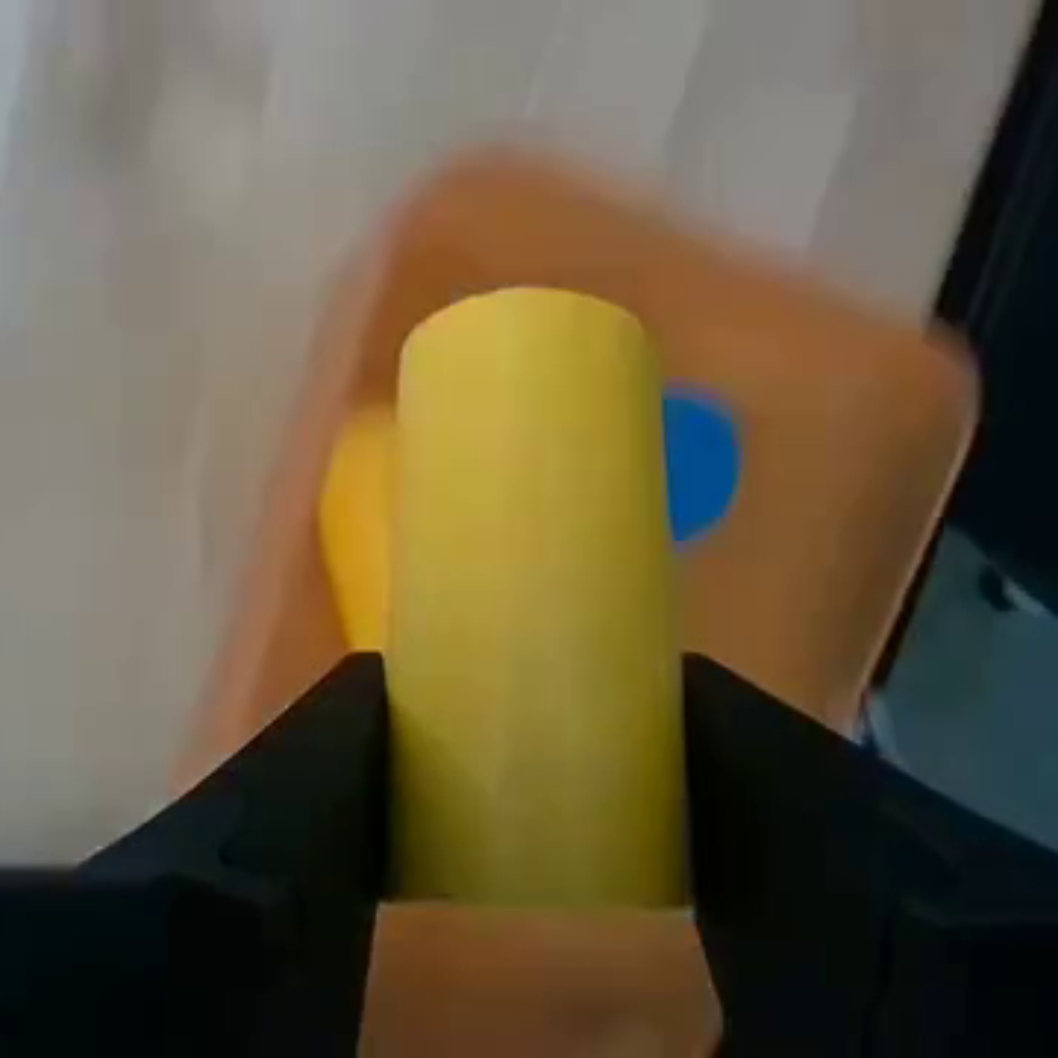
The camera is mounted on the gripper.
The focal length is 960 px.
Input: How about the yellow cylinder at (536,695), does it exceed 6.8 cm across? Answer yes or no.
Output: No.
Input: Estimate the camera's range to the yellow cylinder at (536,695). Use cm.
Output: The camera is 8.4 cm from the yellow cylinder at (536,695).
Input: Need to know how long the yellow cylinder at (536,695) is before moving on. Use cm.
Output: I'd guess 5.8 cm.
